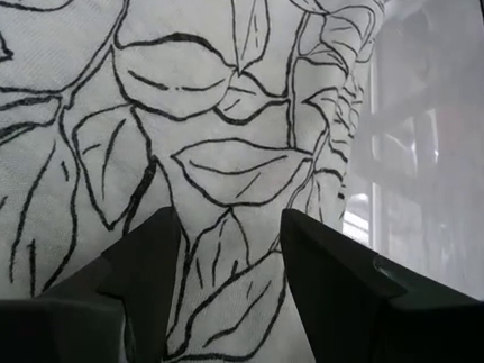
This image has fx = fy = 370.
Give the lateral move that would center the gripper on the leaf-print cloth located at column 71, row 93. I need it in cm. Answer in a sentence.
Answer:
Measured left/right from the fingertips, the leaf-print cloth sits 4.2 centimeters left.
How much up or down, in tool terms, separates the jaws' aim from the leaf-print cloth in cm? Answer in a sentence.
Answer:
To line the gripper up with the leaf-print cloth in its own frame, it must move 4.0 centimeters up.
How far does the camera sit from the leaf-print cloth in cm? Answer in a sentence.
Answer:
The camera's distance to the leaf-print cloth comes out to 9.6 centimeters.
